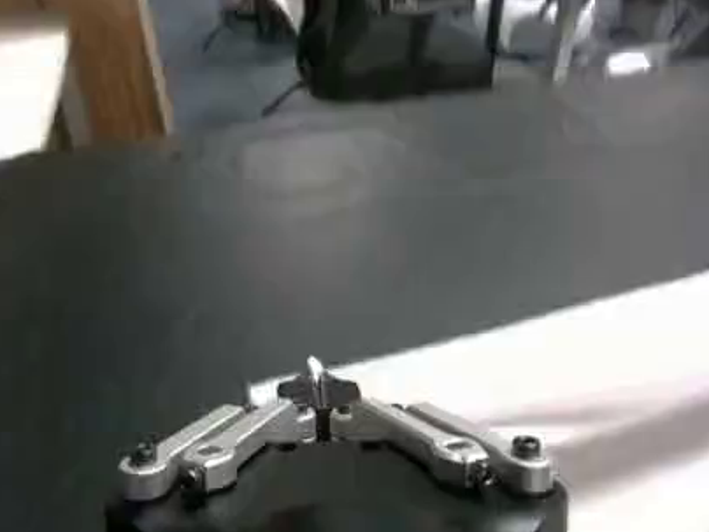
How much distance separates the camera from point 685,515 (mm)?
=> 260 mm
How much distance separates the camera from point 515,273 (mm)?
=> 412 mm
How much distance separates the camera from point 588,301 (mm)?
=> 393 mm
